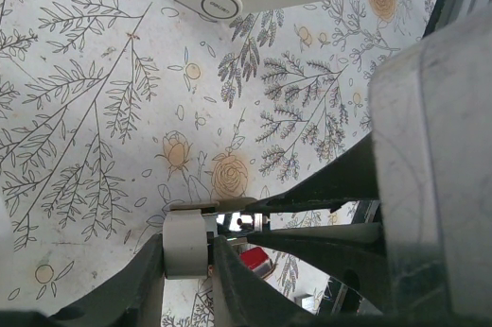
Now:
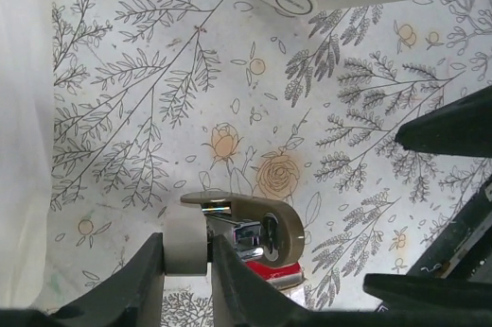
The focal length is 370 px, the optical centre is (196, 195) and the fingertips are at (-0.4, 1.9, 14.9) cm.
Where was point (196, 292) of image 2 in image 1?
[177, 314]
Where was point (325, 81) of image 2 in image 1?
[252, 81]
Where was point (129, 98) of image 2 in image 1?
[70, 116]
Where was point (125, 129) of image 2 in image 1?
[71, 151]
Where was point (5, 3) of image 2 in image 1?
out of view
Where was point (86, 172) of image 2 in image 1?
[34, 208]
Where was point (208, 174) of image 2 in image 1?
[167, 186]
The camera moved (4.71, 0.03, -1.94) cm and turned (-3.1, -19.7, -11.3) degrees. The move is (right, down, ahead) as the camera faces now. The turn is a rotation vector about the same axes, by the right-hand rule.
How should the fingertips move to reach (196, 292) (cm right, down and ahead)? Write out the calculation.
Match in image 1: (177, 314)
Lens distortion: small
With the camera's turn undone = (177, 314) rotated by (3.1, 19.7, 11.3) degrees = (284, 302)
Shift in x = 284 - 196 = 88 px
Pixels from centre = 284 - 196 = 88 px
Depth = (focal length * move right - pixels from centre * move ahead) / shift = (370 * 4.71 - 88 * (-1.94)) / 88 = (1742.7 - (-170.72)) / 88 = 1913.42 / 88 = 21.7 cm
Right of the camera = (x - centre x) * depth / focal length = (196 - 196) * 21.7 / 370 = 0.0 cm
Down from the camera = (y - centre y) * depth / focal length = (292 - 195) * 21.7 / 370 = 5.7 cm
From the fingertips = (right, down, depth) - fingertips = (0.0, 5.7, 21.7) - (-0.4, 1.9, 14.9) = (0.4, 3.8, 6.8) cm
Would the fingertips close on that exact spot? no
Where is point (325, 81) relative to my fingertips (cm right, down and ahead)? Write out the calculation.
Match in image 1: (252, 81)
Lens distortion: small
With the camera's turn undone = (252, 81) rotated by (3.1, 19.7, 11.3) degrees = (426, 71)
Shift in x = 426 - 325 = 101 px
Pixels from centre = 426 - 196 = 230 px
Depth = (focal length * move right - pixels from centre * move ahead) / shift = (370 * 4.71 - 230 * (-1.94)) / 101 = (1742.7 - (-446.2)) / 101 = 2188.9 / 101 = 21.7 cm
Right of the camera ≈ 7.7 cm
Down from the camera ≈ -6.8 cm
From the fingertips = (right, down, depth) - fingertips = (7.7, -6.8, 21.7) - (-0.4, 1.9, 14.9) = (8.1, -8.7, 6.8) cm
Would the fingertips close on that exact spot? no
